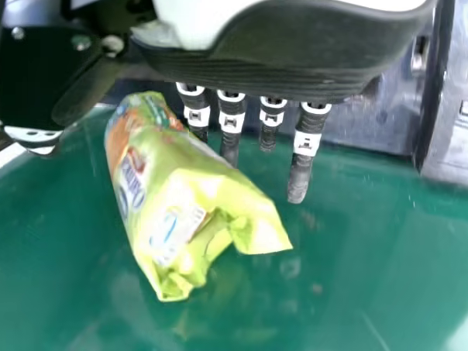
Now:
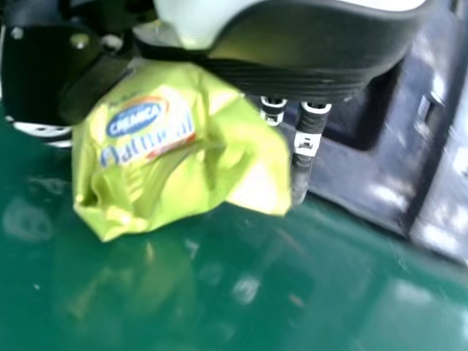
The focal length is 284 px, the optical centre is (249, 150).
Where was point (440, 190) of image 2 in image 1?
[442, 132]
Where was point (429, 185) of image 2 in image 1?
[431, 128]
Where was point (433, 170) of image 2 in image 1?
[432, 113]
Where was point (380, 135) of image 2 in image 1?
[378, 83]
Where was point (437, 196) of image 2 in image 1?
[440, 137]
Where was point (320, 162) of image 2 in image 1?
[328, 118]
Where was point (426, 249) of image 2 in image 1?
[437, 183]
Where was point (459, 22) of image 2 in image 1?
out of view
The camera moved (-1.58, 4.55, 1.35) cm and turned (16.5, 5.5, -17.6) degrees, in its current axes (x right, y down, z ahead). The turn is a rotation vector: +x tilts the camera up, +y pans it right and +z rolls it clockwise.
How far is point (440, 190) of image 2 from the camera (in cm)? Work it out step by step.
Same point in image 1: (442, 132)
Lens distortion: too large to triangulate
Depth by eye ≈ 14.8 cm
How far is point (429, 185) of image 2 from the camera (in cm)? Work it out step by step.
Same point in image 1: (431, 128)
Lens distortion: too large to triangulate
Depth by eye ≈ 15.4 cm
